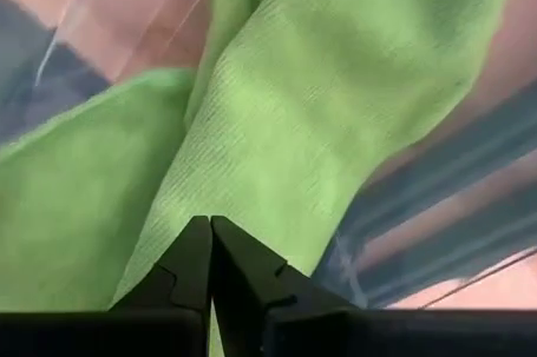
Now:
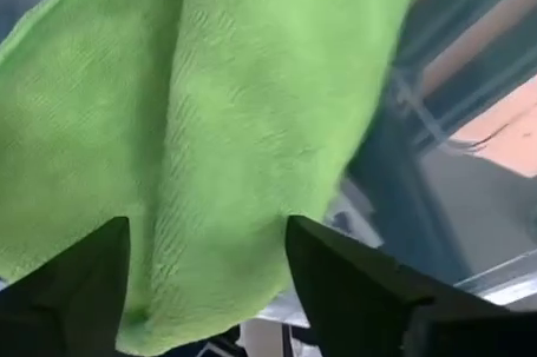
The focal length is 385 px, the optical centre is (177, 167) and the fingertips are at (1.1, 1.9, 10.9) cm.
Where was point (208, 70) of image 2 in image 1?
[185, 200]
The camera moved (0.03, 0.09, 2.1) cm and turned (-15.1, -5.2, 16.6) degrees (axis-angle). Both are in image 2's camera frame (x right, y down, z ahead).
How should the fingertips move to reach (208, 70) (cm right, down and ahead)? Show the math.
Match in image 1: (185, 200)
Lens distortion: small, but the shift is too small to rely on once the turn is undone
Estimated depth ≈ 10.9 cm
Right of the camera = (x − centre x) × depth ÷ focal length = (208 − 177) × 10.9 ÷ 385 = 0.9 cm
Down from the camera = (y − centre y) × depth ÷ focal length = (70 − 167) × 10.9 ÷ 385 = -2.7 cm
From the fingertips = (right, down, depth) − fingertips = (0.9, -2.7, 10.9) − (1.1, 1.9, 10.9) = (-0.2, -4.6, 0.0) cm
Between the fingers? no
